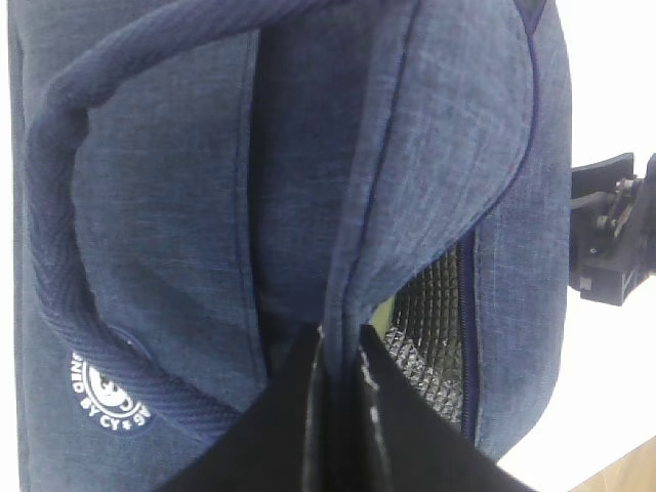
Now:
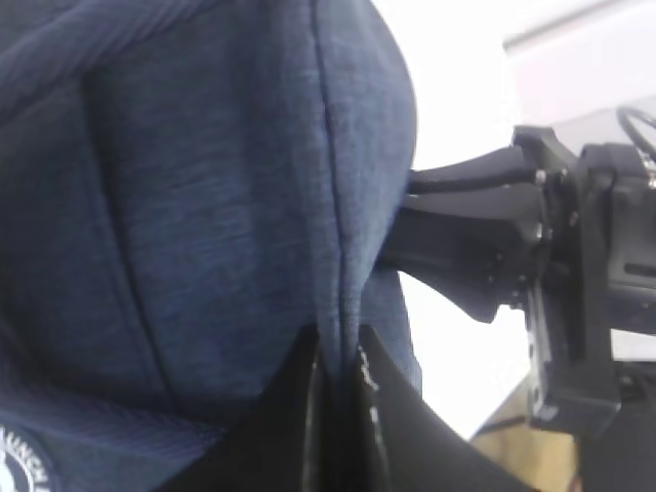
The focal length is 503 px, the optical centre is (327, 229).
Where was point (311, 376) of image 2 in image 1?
on the gripper
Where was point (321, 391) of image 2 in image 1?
on the gripper
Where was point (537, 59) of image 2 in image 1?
out of view
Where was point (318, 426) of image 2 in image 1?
on the gripper
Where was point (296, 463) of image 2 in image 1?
on the gripper
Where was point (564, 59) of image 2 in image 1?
out of view
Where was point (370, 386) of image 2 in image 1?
on the gripper
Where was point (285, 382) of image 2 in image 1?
on the gripper
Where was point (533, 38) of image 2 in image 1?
out of view
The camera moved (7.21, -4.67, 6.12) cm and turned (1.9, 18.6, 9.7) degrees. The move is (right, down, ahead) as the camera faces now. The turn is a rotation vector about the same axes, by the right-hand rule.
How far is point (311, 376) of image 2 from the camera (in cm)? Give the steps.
Same point in image 1: it moves with the camera, so can't triangulate
Depth ≈ 9.0 cm
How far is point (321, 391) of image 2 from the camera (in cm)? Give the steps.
Same point in image 1: it moves with the camera, so can't triangulate
Depth ≈ 9.1 cm
